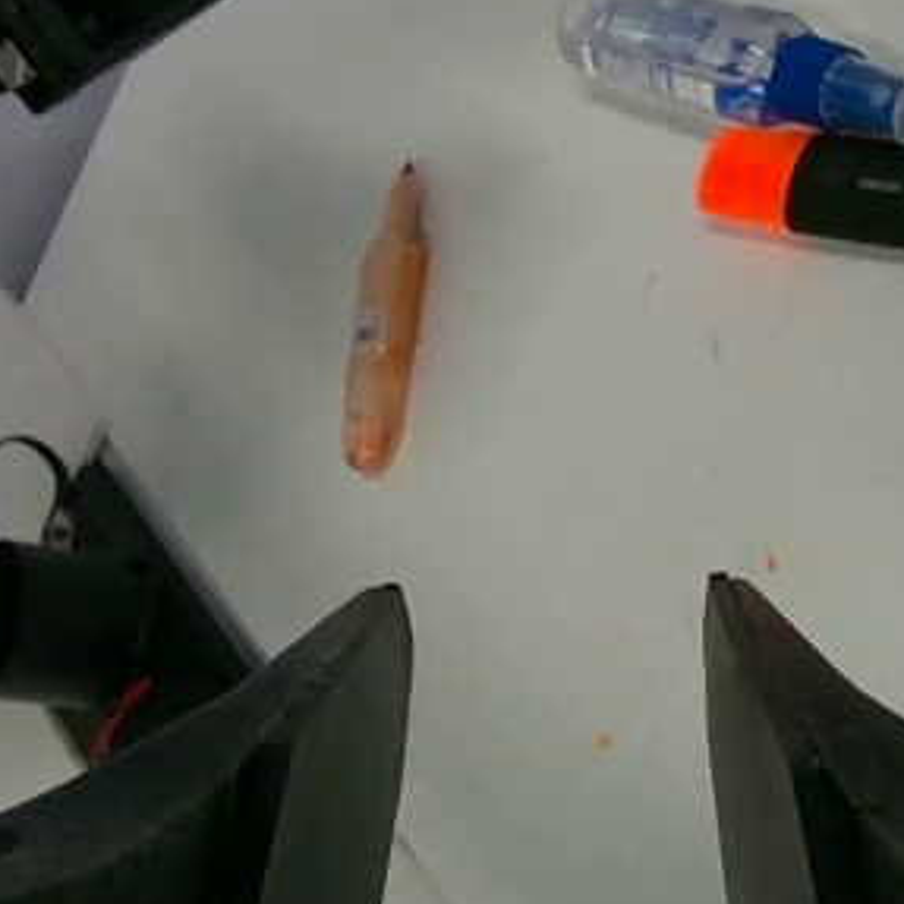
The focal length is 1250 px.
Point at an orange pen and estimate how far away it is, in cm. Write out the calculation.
Pixel: (398, 253)
Edge pixels: (369, 473), (407, 164)
Apparent span = sqrt((407 - 369)^2 + (473 - 164)^2) = 311 px
True span: about 11.6 cm
Distance from the camera = focal length * true span / apparent span = 1250 * 11.6 / 311 = 46.6 cm
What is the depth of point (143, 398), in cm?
57.1
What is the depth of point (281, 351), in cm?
50.1
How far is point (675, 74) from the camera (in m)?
0.357
